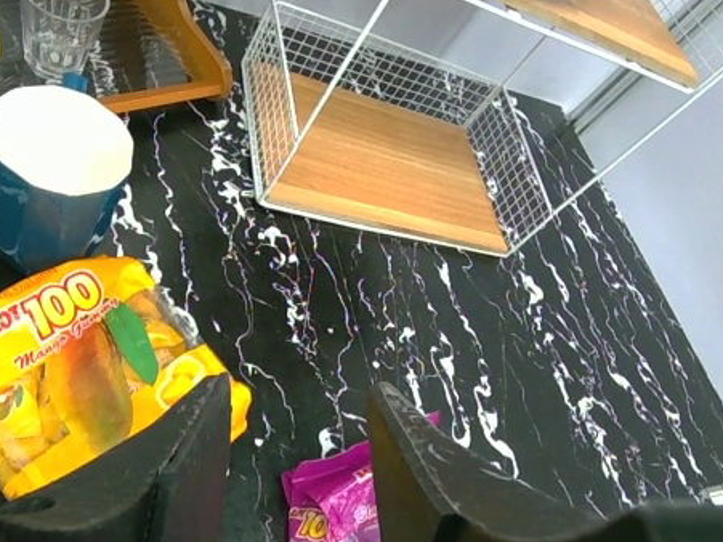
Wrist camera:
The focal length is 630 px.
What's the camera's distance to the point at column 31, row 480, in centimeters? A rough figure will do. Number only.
30
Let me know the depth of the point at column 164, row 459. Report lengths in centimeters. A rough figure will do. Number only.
9
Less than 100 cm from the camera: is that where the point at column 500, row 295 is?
Yes
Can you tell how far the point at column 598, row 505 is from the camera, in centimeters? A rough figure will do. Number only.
58
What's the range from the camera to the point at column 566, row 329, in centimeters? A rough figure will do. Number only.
71
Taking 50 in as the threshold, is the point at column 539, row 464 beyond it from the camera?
No
